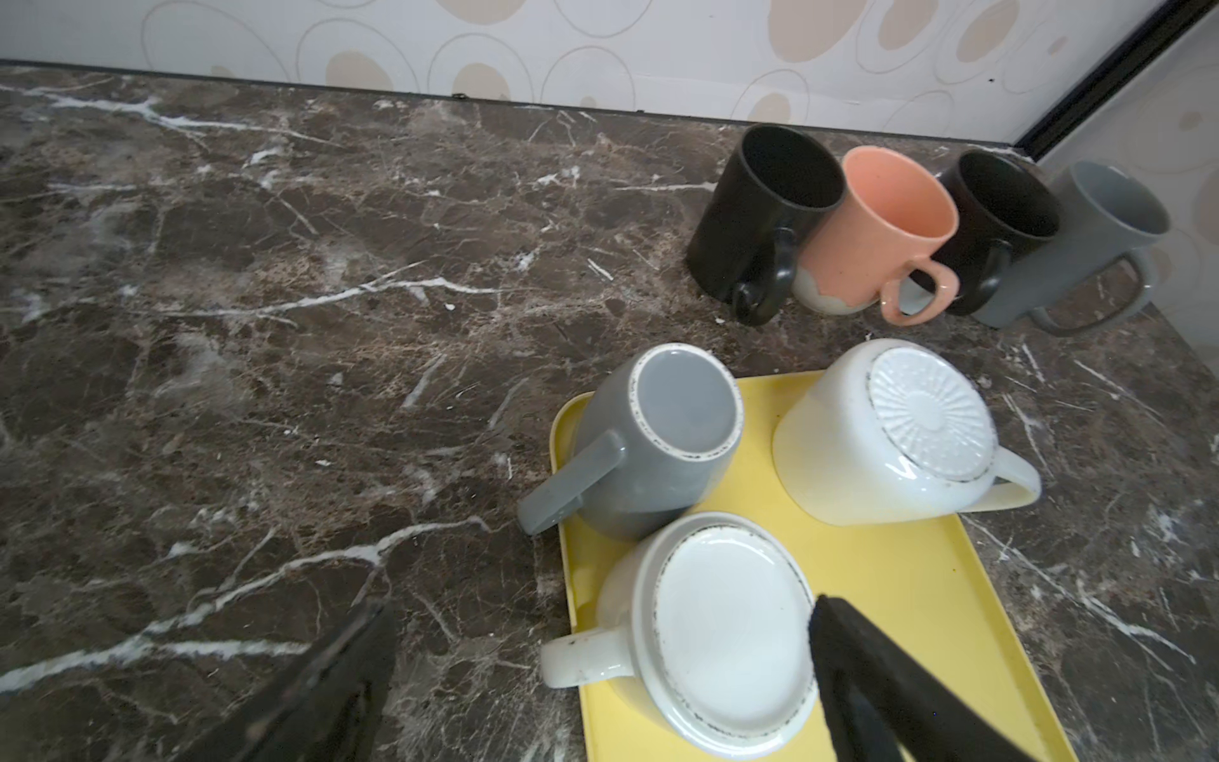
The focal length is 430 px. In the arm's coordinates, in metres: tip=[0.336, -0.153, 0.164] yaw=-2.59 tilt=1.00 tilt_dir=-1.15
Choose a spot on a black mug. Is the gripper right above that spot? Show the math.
Black mug: at (746, 252)
Going straight down, the gripper lands at: (555, 637)
Error right in the picture ≈ 0.128 m
Error up in the picture ≈ 0.227 m
Picture right, in the arm's axes = (cos(yaw), sin(yaw)) = (cos(-2.59), sin(-2.59)) = (-0.852, -0.524)
Picture up, in the arm's axes = (-sin(yaw), cos(yaw)) = (0.524, -0.852)
Move = error right * picture right + error up * picture up = 0.128 * (-0.852, -0.524) + 0.227 * (0.524, -0.852) = (0.010, -0.260) m
Goal = tip + move = (0.336, -0.153) + (0.010, -0.260) = (0.346, -0.413) m
Length of the move = sqrt(0.010^2 + (-0.260)^2) = 0.260 m
Lined up (within 0.02 m)? 0.260 >= 0.02, so no
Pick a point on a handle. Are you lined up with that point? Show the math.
Handle: at (552, 501)
Going straight down, the gripper lands at: (555, 637)
Error right in the picture ≈ -0.004 m
Error up in the picture ≈ 0.051 m
Picture right, in the arm's axes = (cos(yaw), sin(yaw)) = (cos(-2.59), sin(-2.59)) = (-0.852, -0.524)
Picture up, in the arm's axes = (-sin(yaw), cos(yaw)) = (0.524, -0.852)
Move = error right * picture right + error up * picture up = -0.004 * (-0.852, -0.524) + 0.051 * (0.524, -0.852) = (0.030, -0.041) m
Goal = tip + move = (0.336, -0.153) + (0.030, -0.041) = (0.366, -0.194) m
Length of the move = sqrt(0.030^2 + (-0.041)^2) = 0.051 m
Lined up (within 0.02 m)? 0.051 >= 0.02, so no
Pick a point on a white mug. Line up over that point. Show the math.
White mug: at (696, 641)
Going straight down, the gripper lands at: (555, 637)
Error right in the picture ≈ 0.051 m
Error up in the picture ≈ -0.002 m
Picture right, in the arm's axes = (cos(yaw), sin(yaw)) = (cos(-2.59), sin(-2.59)) = (-0.852, -0.524)
Picture up, in the arm's axes = (-sin(yaw), cos(yaw)) = (0.524, -0.852)
Move = error right * picture right + error up * picture up = 0.051 * (-0.852, -0.524) + (-0.002) * (0.524, -0.852) = (-0.044, -0.025) m
Goal = tip + move = (0.336, -0.153) + (-0.044, -0.025) = (0.292, -0.178) m
Length of the move = sqrt((-0.044)^2 + (-0.025)^2) = 0.051 m
Lined up before the move (within 0.02 m)? 0.051 >= 0.02, so no
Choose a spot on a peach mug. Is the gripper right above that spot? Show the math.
Peach mug: at (882, 233)
Going straight down, the gripper lands at: (555, 637)
Error right in the picture ≈ 0.208 m
Error up in the picture ≈ 0.220 m
Picture right, in the arm's axes = (cos(yaw), sin(yaw)) = (cos(-2.59), sin(-2.59)) = (-0.852, -0.524)
Picture up, in the arm's axes = (-sin(yaw), cos(yaw)) = (0.524, -0.852)
Move = error right * picture right + error up * picture up = 0.208 * (-0.852, -0.524) + 0.220 * (0.524, -0.852) = (-0.062, -0.296) m
Goal = tip + move = (0.336, -0.153) + (-0.062, -0.296) = (0.274, -0.449) m
Length of the move = sqrt((-0.062)^2 + (-0.296)^2) = 0.302 m
Lined up (within 0.02 m)? 0.302 >= 0.02, so no
